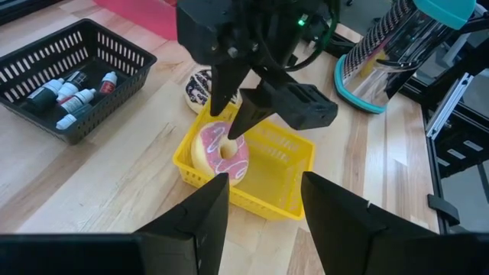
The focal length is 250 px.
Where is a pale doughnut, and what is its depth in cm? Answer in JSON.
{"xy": [212, 145], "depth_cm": 27.9}
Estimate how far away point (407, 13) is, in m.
0.393
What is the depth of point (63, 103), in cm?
29.0
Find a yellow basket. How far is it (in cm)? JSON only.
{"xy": [265, 193], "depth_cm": 33.2}
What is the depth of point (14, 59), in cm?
27.0
